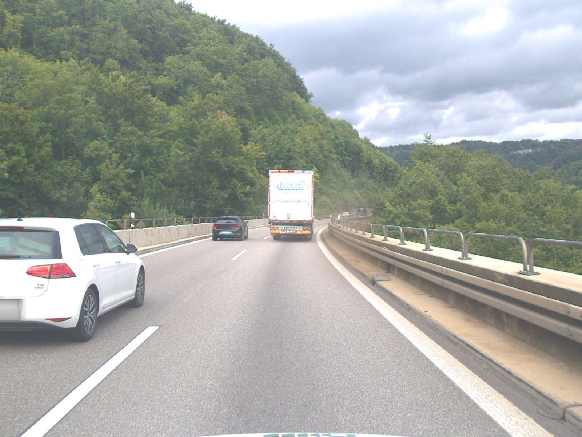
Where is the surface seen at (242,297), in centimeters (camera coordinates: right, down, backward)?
(-91, 141, -1100)

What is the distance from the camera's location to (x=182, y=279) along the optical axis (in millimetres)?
13944

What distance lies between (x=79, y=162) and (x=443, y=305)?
2174 inches

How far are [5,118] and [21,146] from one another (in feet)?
8.51

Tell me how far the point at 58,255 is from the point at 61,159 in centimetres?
6091

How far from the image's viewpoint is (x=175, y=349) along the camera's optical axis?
6.73 metres

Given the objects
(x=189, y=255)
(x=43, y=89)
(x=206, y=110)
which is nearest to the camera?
(x=189, y=255)

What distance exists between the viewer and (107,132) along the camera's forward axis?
6156 centimetres

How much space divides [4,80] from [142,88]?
47.7 ft

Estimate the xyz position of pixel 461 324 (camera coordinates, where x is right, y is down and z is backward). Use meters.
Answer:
(2.24, 1.33, -7.78)

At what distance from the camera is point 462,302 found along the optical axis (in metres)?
9.04

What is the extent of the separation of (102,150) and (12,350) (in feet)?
188

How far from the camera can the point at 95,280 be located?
280 inches

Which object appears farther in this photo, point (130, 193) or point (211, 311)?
point (130, 193)

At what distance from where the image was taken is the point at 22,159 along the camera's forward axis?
4860 centimetres

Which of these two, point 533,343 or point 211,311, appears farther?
point 211,311

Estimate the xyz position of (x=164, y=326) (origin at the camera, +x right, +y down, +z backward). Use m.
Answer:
(-1.75, 1.43, -8.13)

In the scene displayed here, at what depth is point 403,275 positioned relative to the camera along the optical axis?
13.3 meters

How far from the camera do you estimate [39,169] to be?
5532cm

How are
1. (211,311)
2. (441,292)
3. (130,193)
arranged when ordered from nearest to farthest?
(211,311) < (441,292) < (130,193)

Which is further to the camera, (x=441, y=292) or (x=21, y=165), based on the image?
(x=21, y=165)

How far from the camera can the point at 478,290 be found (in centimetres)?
791

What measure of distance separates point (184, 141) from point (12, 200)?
100ft
